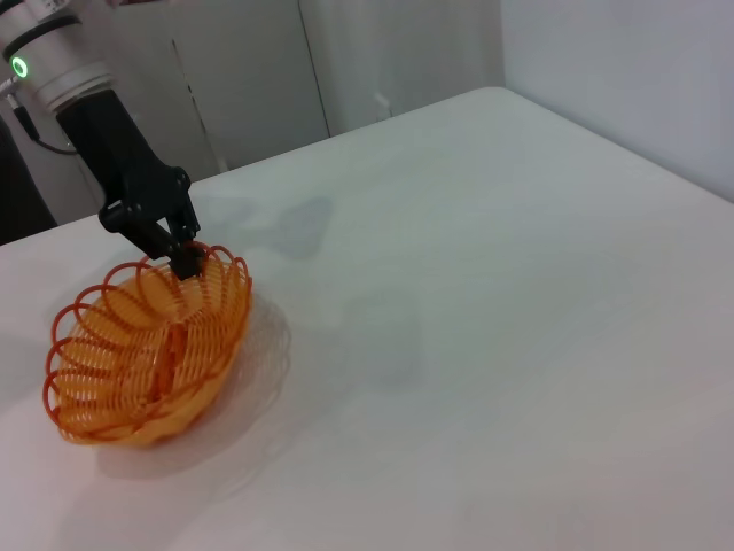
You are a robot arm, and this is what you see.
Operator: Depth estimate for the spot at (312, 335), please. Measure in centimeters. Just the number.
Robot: 51.5
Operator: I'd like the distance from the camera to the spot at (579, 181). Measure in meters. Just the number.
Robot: 0.638
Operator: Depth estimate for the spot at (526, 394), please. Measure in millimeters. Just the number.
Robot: 440
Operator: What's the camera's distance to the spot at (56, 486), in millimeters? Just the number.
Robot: 433
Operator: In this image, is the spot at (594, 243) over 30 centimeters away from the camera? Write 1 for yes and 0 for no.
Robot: 1
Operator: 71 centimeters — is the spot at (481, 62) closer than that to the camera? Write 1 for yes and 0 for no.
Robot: 0
